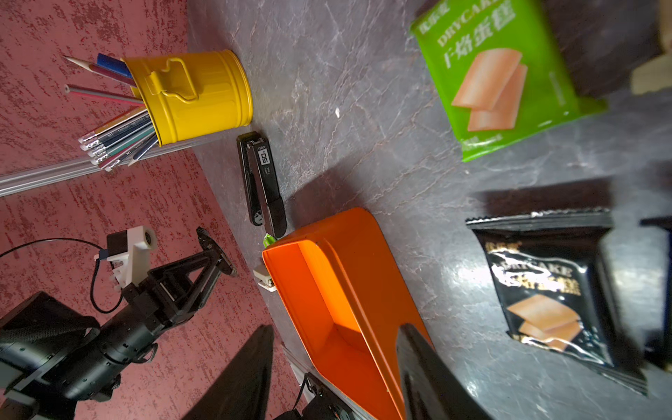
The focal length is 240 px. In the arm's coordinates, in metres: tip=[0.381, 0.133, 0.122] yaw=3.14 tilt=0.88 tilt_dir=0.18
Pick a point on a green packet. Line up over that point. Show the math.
Green packet: pixel (488, 47)
Going straight down, the gripper lands at: (463, 224)
Gap right in the picture ≈ -0.009 m (as if seen from straight overhead; perspective puts the point's pixel right of the landing spot)
Gap up in the picture ≈ 0.091 m
Picture right, in the arm's axes = (cos(yaw), sin(yaw)) = (cos(3.14), sin(3.14)) = (-1.000, 0.002)
Picture up, in the arm's axes = (-sin(yaw), cos(yaw)) = (-0.002, -1.000)
Move = gap right × picture right + gap up × picture up = -0.009 × (-1.000, 0.002) + 0.091 × (-0.002, -1.000) = (0.009, -0.091) m
New position = tip + move = (0.381, 0.133) + (0.009, -0.091) = (0.390, 0.042) m
Distance to move = √(0.009² + (-0.091)²) = 0.091 m
Lined up before the move (within 0.02 m)? 0.091 ≥ 0.02, so no
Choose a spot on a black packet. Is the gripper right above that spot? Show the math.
Black packet: pixel (549, 273)
Going straight down, the gripper lands at: (463, 224)
Gap right in the picture ≈ 0.046 m
Gap up in the picture ≈ 0.007 m (as if seen from straight overhead; perspective puts the point's pixel below the landing spot)
Picture right, in the arm's axes = (cos(yaw), sin(yaw)) = (cos(3.14), sin(3.14)) = (-1.000, 0.002)
Picture up, in the arm's axes = (-sin(yaw), cos(yaw)) = (-0.002, -1.000)
Move = gap right × picture right + gap up × picture up = 0.046 × (-1.000, 0.002) + 0.007 × (-0.002, -1.000) = (-0.046, -0.007) m
New position = tip + move = (0.381, 0.133) + (-0.046, -0.007) = (0.335, 0.126) m
Distance to move = √((-0.046)² + (-0.007)²) = 0.047 m
Lined up (within 0.02 m)? 0.047 ≥ 0.02, so no
